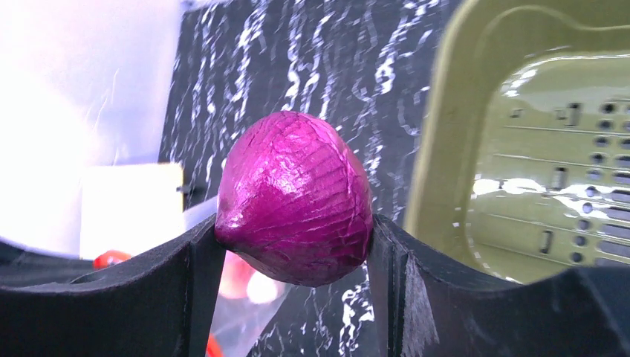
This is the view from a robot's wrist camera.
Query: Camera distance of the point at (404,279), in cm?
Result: 8.8
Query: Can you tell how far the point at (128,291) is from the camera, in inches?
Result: 2.5
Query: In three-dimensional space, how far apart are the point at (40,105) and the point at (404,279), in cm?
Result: 78.8
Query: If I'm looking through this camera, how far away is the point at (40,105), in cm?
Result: 61.7
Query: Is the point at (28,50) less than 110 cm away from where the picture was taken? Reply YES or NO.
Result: YES
